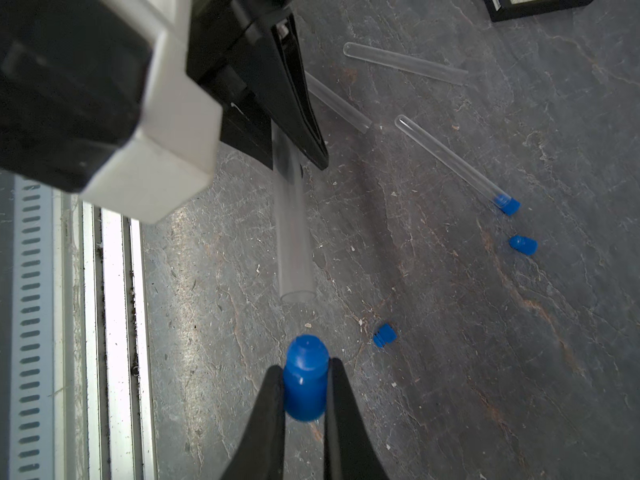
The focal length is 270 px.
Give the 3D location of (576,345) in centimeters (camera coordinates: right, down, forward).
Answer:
(27.0, 10.4, 31.5)

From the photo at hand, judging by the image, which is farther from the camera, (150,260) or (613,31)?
(613,31)

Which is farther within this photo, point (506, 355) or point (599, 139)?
point (599, 139)

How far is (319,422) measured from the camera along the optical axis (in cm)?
26.7

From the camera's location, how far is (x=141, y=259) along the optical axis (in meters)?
0.266

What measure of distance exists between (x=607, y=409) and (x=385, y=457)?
0.236m

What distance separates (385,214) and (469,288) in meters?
0.116

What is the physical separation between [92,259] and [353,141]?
0.308 meters

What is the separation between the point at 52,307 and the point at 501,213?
0.490 m

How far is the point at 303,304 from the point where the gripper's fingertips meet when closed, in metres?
0.185

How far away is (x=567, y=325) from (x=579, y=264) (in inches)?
2.62

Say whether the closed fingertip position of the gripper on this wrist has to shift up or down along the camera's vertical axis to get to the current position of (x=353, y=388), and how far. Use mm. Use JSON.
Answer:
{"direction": "down", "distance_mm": 90}

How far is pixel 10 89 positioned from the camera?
0.134 ft

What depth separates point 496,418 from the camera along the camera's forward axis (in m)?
0.291

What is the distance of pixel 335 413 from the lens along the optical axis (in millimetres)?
76

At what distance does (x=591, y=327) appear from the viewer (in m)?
0.320

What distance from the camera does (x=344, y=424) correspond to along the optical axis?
7.2cm

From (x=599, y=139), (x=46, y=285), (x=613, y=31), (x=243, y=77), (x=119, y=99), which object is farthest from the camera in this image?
(x=613, y=31)

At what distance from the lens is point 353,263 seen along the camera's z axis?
0.967 feet

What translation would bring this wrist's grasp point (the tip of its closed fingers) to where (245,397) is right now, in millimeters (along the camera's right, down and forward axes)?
(-67, 95, 165)

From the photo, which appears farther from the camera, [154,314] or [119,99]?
[154,314]

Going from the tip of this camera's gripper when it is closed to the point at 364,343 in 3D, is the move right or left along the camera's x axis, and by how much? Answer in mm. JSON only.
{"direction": "right", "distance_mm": 52}

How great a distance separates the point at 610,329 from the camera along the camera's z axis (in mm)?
323

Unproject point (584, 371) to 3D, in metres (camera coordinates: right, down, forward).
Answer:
(0.275, 0.128, 0.311)

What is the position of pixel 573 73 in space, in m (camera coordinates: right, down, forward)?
(0.324, -0.200, 0.370)

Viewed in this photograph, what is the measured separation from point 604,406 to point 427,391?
0.607ft

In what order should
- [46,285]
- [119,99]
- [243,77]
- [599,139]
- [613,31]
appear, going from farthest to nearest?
[613,31], [599,139], [46,285], [243,77], [119,99]
